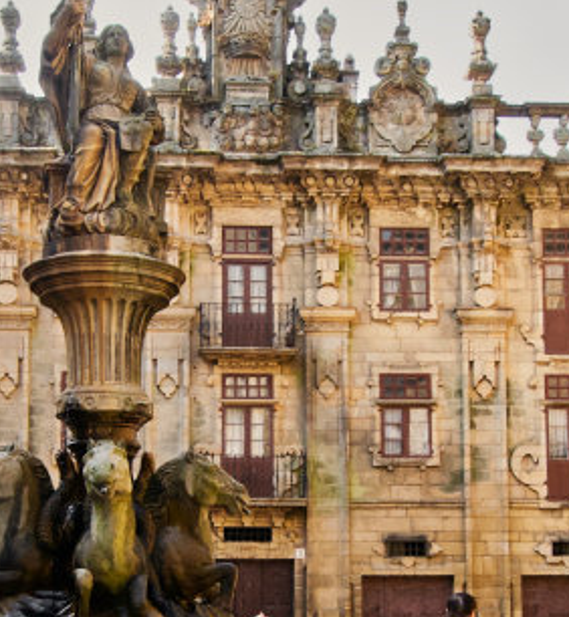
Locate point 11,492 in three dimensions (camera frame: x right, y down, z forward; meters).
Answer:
(-1.79, 1.20, 7.06)

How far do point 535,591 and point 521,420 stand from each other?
3.88 m

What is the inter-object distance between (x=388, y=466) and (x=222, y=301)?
17.6ft

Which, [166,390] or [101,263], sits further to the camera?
[166,390]

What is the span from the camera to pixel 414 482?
24843 millimetres

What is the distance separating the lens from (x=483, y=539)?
24.5 meters

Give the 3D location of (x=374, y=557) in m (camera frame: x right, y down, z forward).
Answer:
(2.01, 5.56, 24.31)

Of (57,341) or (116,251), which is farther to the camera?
(57,341)

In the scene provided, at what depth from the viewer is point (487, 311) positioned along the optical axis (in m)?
25.5

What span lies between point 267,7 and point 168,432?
1043cm

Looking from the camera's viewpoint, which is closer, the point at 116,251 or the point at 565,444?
the point at 116,251

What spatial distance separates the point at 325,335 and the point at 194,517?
1833 centimetres

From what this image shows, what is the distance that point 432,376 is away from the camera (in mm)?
25432

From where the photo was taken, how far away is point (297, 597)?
2397 centimetres

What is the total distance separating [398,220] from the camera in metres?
26.2

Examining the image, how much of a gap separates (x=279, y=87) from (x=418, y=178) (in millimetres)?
3972

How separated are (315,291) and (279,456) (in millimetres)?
3890

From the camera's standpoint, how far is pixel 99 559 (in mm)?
6336

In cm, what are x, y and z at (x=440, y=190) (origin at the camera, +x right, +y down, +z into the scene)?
(360, -269, 2618)

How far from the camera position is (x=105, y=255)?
300 inches

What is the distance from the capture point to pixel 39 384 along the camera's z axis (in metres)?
24.8
